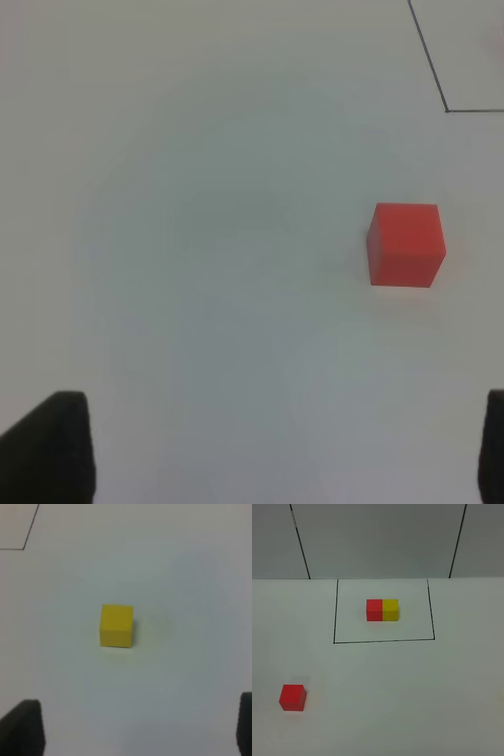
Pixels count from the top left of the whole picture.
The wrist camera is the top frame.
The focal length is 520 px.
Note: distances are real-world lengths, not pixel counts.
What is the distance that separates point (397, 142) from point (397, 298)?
5.25 inches

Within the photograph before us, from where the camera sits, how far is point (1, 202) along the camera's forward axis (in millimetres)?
356

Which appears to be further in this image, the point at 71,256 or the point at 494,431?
the point at 71,256

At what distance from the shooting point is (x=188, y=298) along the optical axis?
320mm

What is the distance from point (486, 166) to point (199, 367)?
0.837 ft

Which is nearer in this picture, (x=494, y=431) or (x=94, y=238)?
(x=494, y=431)

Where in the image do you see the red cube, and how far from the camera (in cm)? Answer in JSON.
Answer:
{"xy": [407, 243], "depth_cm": 29.3}

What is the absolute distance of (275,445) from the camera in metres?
0.28

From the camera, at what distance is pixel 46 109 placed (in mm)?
403

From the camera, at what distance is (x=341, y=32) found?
0.46 meters

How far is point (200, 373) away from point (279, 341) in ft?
0.16

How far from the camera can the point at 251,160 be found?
1.245 feet

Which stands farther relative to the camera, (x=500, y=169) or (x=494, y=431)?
(x=500, y=169)

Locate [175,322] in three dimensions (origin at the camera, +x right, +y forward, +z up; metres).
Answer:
(-0.046, 0.312, -0.042)

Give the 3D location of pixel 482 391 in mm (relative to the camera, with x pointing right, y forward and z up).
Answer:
(129, 292, -78)

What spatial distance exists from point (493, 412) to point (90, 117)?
37.2cm

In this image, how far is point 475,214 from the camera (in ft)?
1.17

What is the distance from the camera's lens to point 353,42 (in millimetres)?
453
